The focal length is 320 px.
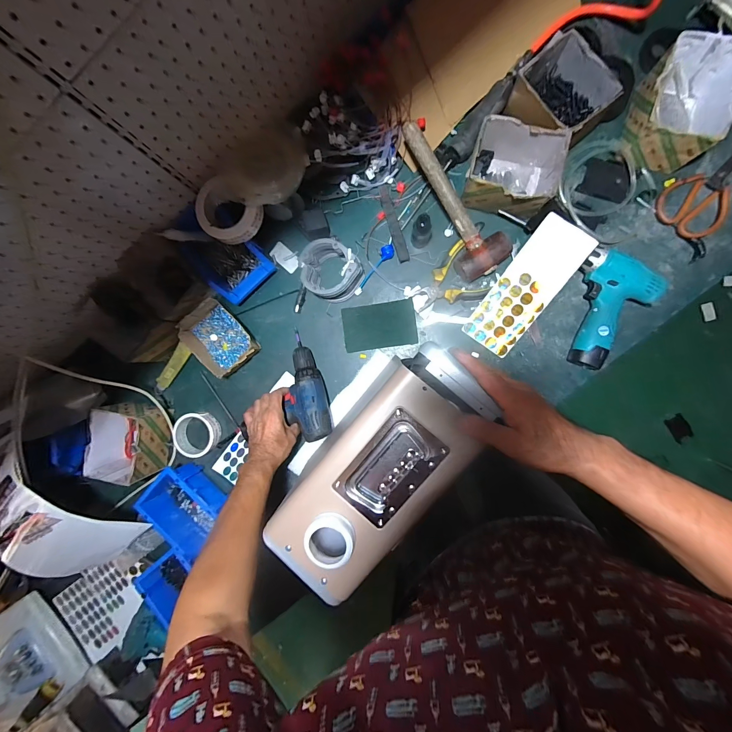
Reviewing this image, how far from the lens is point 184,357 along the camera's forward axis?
702mm

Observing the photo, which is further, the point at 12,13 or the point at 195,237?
the point at 195,237

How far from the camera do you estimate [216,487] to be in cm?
68.5

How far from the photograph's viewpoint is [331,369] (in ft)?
2.22

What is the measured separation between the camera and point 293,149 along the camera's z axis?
1.840 ft

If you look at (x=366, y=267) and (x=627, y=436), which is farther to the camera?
(x=627, y=436)

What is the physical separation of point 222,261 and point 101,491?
0.62m

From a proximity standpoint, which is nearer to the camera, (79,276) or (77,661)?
(79,276)

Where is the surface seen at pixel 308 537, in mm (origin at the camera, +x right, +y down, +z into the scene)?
(-69, 206, 390)

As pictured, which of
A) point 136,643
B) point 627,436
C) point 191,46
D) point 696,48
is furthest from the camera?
point 627,436

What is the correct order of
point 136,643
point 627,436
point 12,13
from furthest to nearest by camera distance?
point 627,436, point 136,643, point 12,13

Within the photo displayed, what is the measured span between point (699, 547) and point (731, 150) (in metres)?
0.69

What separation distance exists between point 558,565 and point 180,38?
0.73m

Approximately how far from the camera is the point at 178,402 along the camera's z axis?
73.2cm

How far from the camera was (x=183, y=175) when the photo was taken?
570 mm

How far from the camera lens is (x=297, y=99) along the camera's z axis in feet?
1.95

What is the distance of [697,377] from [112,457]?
1898 mm

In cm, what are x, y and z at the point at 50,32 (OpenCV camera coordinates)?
(-32.6, -34.5, 33.6)

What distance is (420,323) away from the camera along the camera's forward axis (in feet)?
2.12

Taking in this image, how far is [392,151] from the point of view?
0.60 m

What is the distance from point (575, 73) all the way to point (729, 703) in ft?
2.61

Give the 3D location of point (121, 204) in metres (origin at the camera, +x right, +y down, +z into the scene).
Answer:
(-0.402, -0.266, 0.533)

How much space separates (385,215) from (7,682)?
123.8cm
